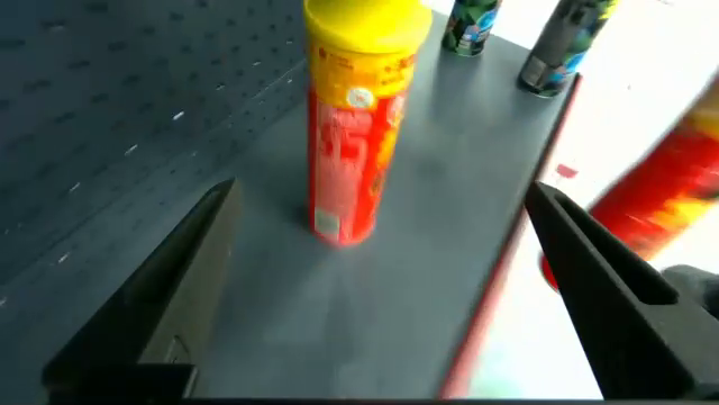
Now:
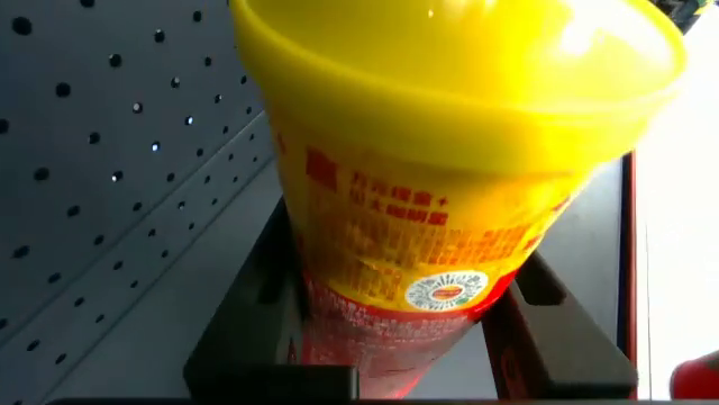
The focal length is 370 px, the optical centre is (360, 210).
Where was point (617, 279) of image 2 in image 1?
[521, 192]
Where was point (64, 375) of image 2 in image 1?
[182, 206]
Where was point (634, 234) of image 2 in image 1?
[543, 169]
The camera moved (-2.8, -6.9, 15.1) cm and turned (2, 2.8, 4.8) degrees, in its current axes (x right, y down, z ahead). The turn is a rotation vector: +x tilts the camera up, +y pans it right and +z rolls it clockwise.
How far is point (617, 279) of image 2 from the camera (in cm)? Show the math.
Same point in image 1: (521, 192)
Lens distortion: small
Corrected for the turn = (521, 192) rotated by (-2, -2.8, -4.8) degrees = (498, 193)
Parallax in x = 498 - 617 = -119 px
Pixels from centre = 498 - 360 = 138 px
Depth = (focal length * move right - pixels from centre * move ahead) / parallax = (370 * (-2.8) - 138 * 15.1) / (-119) = (-1036 - 2083.8) / (-119) = -3119.8 / (-119) = 26.2 cm
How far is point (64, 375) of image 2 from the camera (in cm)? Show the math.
Same point in image 1: (182, 206)
Lens distortion: small
Corrected for the turn = (182, 206) rotated by (-2, -2.8, -4.8) degrees = (160, 235)
Parallax in y = 235 - 375 = -140 px
Pixels from centre = 235 - 210 = 25 px
Depth = (focal length * move down - pixels from centre * move ahead) / parallax = (370 * (-6.9) - 25 * 15.1) / (-140) = (-2553 - 377.5) / (-140) = -2930.5 / (-140) = 20.9 cm
